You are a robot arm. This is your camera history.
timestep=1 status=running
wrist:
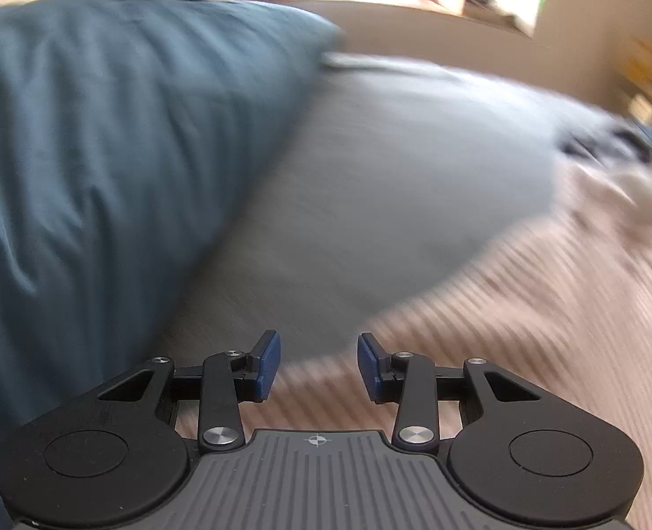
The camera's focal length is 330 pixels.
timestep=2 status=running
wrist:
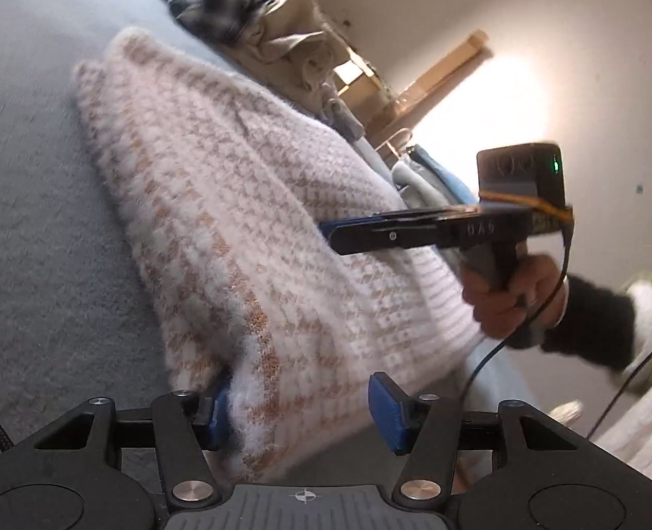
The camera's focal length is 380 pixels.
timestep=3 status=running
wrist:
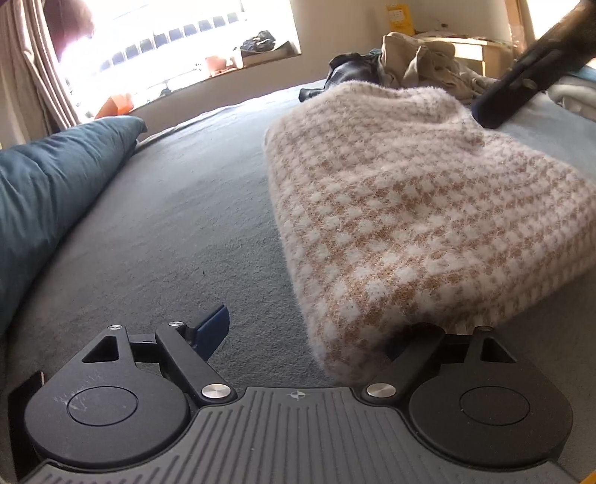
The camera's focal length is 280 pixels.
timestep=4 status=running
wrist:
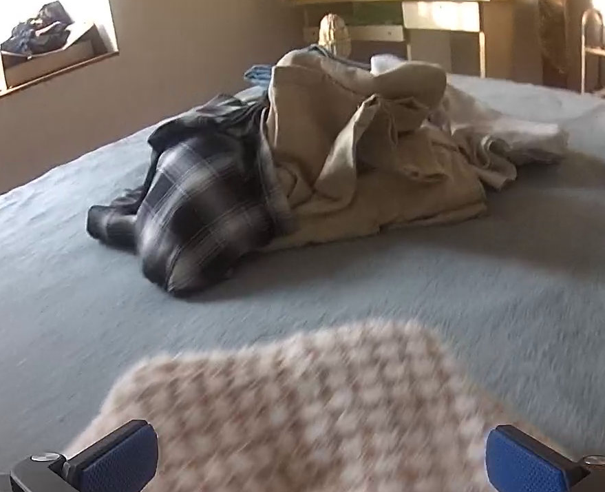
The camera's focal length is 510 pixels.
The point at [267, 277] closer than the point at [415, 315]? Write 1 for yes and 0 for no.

0

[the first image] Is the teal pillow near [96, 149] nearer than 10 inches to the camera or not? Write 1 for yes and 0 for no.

1

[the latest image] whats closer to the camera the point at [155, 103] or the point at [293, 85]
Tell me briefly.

The point at [293, 85].

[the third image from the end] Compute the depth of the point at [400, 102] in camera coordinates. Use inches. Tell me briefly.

Maybe 76.7 inches.

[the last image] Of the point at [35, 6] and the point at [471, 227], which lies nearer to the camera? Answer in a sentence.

The point at [471, 227] is nearer.

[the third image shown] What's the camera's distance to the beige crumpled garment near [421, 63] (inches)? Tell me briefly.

Estimated at 16.7 inches.

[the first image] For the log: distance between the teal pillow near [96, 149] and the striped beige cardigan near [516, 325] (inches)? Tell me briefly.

Looks like 13.0 inches.

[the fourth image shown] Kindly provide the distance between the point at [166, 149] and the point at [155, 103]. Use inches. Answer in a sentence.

It comes to 50.4 inches.

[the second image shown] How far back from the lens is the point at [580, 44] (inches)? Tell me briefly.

60.5 inches from the camera.

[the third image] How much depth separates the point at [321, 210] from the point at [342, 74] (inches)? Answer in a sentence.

That's about 13.1 inches.

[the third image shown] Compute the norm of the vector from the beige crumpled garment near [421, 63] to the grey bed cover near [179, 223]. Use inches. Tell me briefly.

Just about 20.4 inches.

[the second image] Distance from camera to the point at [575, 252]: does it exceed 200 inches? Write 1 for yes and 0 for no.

0

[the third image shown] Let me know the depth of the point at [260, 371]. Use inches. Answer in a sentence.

The point at [260, 371] sits about 5.4 inches away.

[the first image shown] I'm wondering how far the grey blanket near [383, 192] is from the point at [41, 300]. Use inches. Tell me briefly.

~13.3 inches

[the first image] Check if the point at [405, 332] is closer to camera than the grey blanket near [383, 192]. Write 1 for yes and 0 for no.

1

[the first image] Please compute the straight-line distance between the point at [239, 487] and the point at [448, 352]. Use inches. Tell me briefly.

8.5 inches or so.

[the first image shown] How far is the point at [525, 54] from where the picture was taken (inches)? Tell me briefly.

Looks like 45.6 inches.

